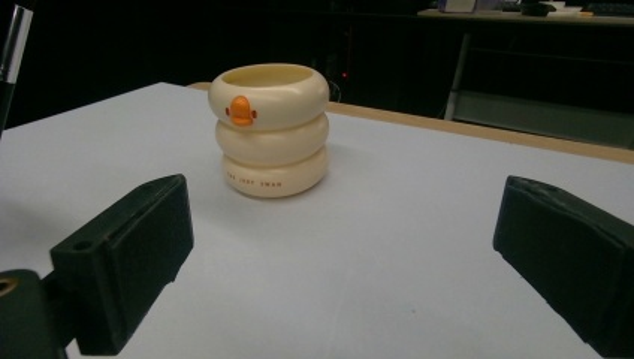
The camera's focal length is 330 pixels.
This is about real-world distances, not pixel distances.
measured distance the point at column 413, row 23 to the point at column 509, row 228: 108 centimetres
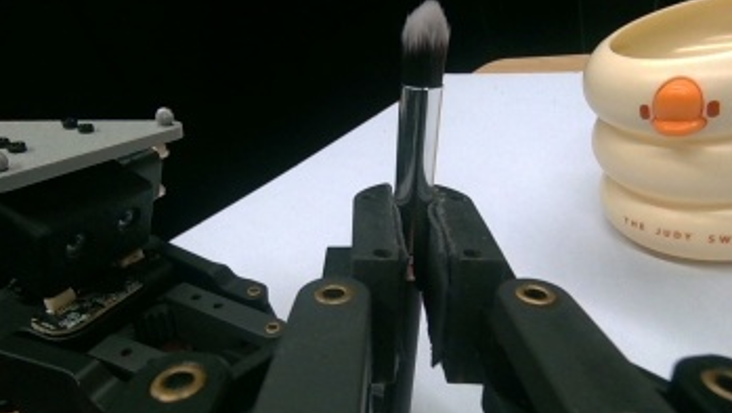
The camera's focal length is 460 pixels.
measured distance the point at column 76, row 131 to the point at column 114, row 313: 7 centimetres
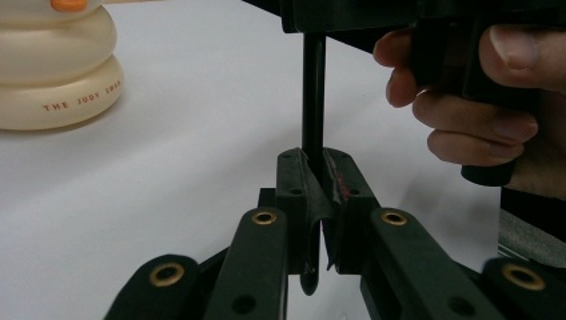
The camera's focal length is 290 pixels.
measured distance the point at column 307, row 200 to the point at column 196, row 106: 19 centimetres
